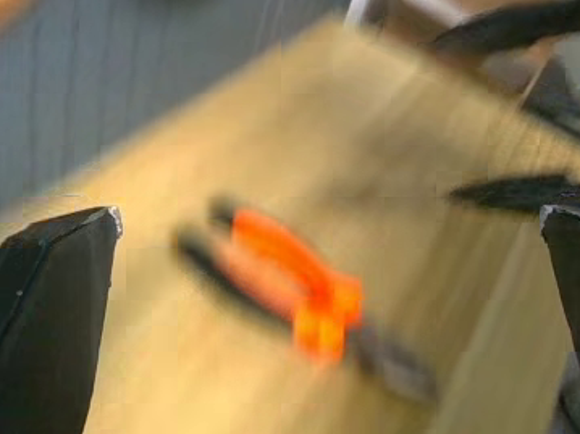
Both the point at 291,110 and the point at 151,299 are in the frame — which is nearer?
the point at 151,299

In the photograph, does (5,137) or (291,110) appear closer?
(5,137)

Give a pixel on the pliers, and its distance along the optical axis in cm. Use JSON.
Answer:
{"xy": [291, 275], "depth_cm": 33.7}

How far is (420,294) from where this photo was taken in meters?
0.357

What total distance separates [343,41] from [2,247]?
46.9 cm

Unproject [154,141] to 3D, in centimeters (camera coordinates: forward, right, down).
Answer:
(38.0, -8.2, -4.6)

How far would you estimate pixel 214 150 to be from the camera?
1.275 ft

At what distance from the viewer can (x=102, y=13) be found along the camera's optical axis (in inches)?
11.69

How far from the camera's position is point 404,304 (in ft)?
1.147

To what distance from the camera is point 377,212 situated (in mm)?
390

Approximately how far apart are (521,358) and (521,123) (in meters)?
0.226

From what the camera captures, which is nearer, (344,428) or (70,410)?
(70,410)

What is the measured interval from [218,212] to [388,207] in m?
0.108

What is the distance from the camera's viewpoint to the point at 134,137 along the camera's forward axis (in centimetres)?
37.8

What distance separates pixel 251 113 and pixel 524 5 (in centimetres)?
18.8

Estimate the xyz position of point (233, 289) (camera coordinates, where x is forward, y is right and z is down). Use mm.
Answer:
(327, -29, 37)

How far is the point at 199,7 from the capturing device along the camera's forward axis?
36.6 centimetres

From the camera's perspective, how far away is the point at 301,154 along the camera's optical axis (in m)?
0.409
